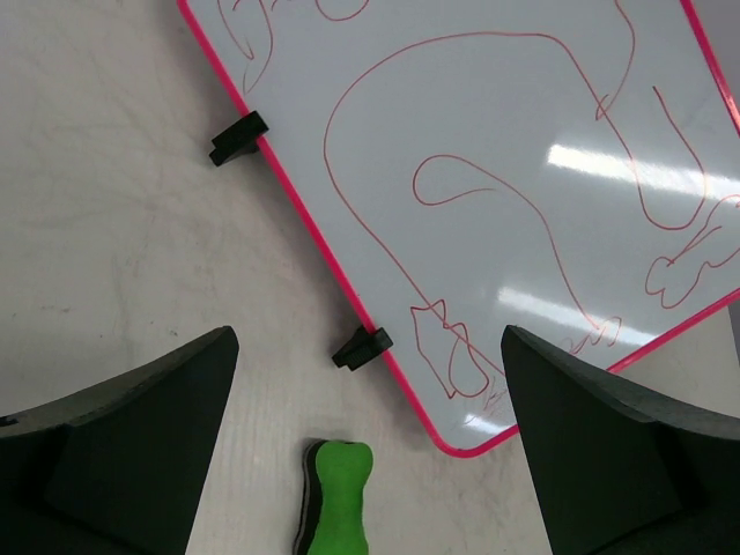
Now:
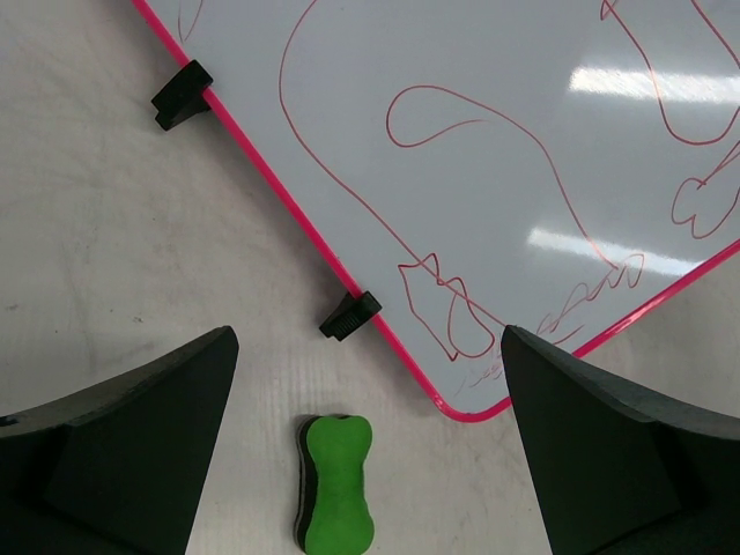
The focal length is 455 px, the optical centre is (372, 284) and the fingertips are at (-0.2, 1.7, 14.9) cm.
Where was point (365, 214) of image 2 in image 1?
[386, 259]
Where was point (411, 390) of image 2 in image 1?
[407, 423]
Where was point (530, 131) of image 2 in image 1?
[532, 202]
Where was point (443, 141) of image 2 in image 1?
[459, 204]
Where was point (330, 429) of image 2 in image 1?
[336, 452]
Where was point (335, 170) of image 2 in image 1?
[364, 218]
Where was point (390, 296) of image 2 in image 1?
[400, 334]
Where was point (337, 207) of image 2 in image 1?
[362, 250]
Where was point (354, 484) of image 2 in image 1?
[354, 507]
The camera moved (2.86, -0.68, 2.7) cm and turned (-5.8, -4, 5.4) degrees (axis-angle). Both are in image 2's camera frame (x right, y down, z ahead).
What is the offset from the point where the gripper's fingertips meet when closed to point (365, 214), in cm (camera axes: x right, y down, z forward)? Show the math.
Same point in image 1: (386, 259)
Lens distortion: small
Without the rotation = (386, 259) rotated by (5.8, 4, -5.4) degrees = (414, 209)
Shift in x = 414 - 365 = 49 px
Pixels from centre = 414 - 372 = 42 px
Depth = (focal length * move right - pixels from centre * move ahead) / shift = (455 * 2.86 - 42 * 2.7) / 49 = (1301.3 - 113.4) / 49 = 1187.9 / 49 = 24.2 cm
Right of the camera = (x - centre x) * depth / focal length = (365 - 372) * 24.2 / 455 = -0.4 cm
Down from the camera = (y - centre y) * depth / focal length = (214 - 284) * 24.2 / 455 = -3.7 cm
Offset = (right, down, depth) - fingertips = (-0.4, -3.7, 24.2) - (-0.2, 1.7, 14.9) = (-0.2, -5.4, 9.3) cm
Between the fingers? no
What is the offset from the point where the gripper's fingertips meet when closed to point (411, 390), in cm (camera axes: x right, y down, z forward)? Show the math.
Same point in image 1: (407, 423)
Lens distortion: small
Without the rotation = (407, 423) rotated by (5.8, 4, -5.4) degrees = (449, 370)
Shift in x = 449 - 411 = 38 px
Pixels from centre = 449 - 372 = 77 px
Depth = (focal length * move right - pixels from centre * move ahead) / shift = (455 * 2.86 - 77 * 2.7) / 38 = (1301.3 - 207.9) / 38 = 1093.4 / 38 = 28.8 cm
Right of the camera = (x - centre x) * depth / focal length = (411 - 372) * 28.8 / 455 = 2.5 cm
Down from the camera = (y - centre y) * depth / focal length = (390 - 284) * 28.8 / 455 = 6.7 cm
Offset = (right, down, depth) - fingertips = (2.5, 6.7, 28.8) - (-0.2, 1.7, 14.9) = (2.7, 5.0, 13.9) cm
Between the fingers? no
